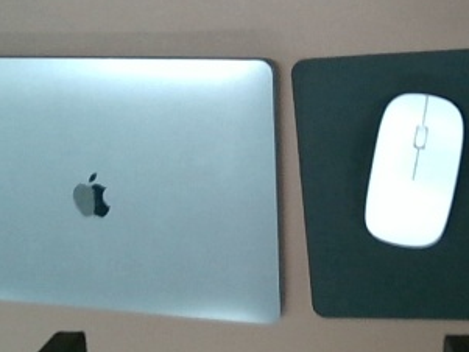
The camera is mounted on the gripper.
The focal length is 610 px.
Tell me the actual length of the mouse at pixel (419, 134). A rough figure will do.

~0.11 m

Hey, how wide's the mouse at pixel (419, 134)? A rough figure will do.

~0.06 m

